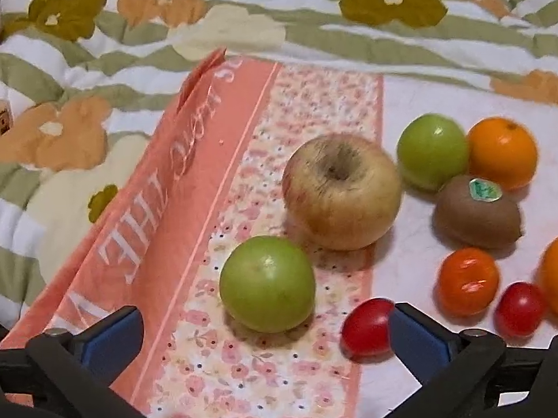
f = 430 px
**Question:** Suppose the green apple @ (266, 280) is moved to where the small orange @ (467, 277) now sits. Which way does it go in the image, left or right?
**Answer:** Right.

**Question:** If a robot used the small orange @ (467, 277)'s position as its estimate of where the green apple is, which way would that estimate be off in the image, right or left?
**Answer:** Right.

